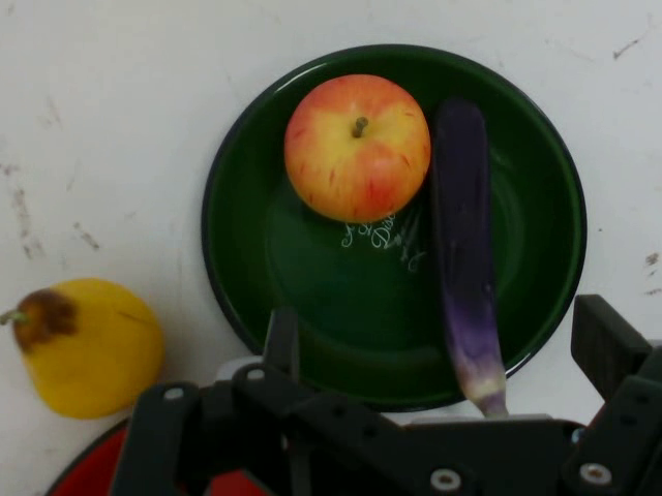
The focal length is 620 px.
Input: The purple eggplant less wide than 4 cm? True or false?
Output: true
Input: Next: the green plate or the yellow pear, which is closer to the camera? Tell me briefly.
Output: the yellow pear
